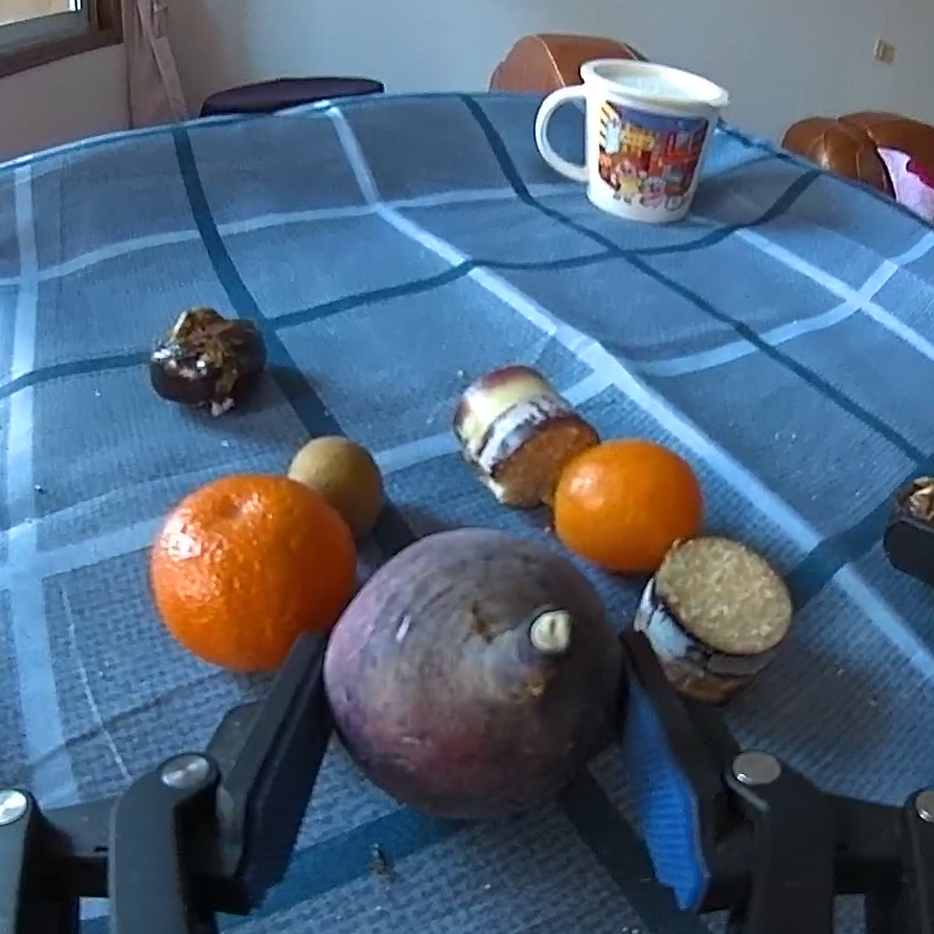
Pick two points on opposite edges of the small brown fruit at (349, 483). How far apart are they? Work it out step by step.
Physical size: about 2.7 cm
Edge pixels: (305, 443), (381, 512)
Apparent size = sqrt((381 - 305)^2 + (512 - 443)^2) = 103 px
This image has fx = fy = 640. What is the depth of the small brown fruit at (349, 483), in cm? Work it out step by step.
Distance from the camera = focal length * physical size / apparent size = 640 * 2.7 / 103 = 16.8 cm
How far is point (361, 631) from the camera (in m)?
0.10
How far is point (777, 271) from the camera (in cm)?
34.1
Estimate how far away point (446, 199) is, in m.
0.38
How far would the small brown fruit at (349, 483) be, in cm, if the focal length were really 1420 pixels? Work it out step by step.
Distance from the camera = focal length * physical size / apparent size = 1420 * 2.7 / 103 = 37.2 cm
